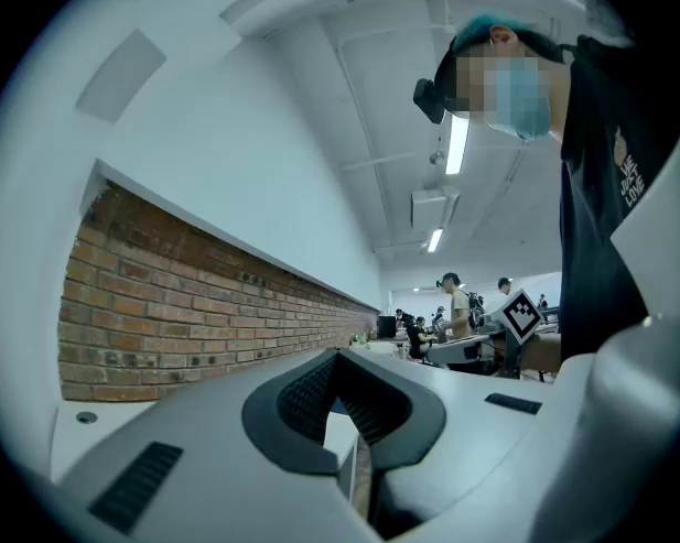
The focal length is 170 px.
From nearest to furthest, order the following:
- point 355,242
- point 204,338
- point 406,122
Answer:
point 204,338 → point 406,122 → point 355,242

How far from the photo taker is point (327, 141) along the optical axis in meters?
1.784

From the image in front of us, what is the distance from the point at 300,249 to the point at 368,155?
1.855 m

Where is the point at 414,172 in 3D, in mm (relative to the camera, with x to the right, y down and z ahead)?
(1169, -1536, 2228)

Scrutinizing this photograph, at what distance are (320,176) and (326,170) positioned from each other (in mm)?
267

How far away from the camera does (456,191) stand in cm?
216.4

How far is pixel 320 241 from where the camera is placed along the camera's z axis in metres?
1.383

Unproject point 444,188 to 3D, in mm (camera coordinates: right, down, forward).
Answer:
(1687, -1321, 2255)

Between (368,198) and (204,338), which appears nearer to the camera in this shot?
(204,338)

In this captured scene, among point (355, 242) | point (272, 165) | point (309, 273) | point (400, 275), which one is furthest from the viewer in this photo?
point (400, 275)

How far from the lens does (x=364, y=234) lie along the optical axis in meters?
3.299

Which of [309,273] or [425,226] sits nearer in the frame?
[309,273]

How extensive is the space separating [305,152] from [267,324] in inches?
54.60

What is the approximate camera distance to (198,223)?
0.499m

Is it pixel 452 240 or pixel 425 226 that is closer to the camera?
pixel 425 226

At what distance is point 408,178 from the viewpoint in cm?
236.4

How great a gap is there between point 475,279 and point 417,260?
1.870 metres

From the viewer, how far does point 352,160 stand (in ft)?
6.865

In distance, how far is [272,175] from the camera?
2.774ft

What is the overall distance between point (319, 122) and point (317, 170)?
78.3 centimetres

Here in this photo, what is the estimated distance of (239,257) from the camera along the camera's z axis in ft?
2.595

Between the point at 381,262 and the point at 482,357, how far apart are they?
5.175 metres

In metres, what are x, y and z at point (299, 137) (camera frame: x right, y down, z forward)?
(-0.336, -1.122, 1.134)
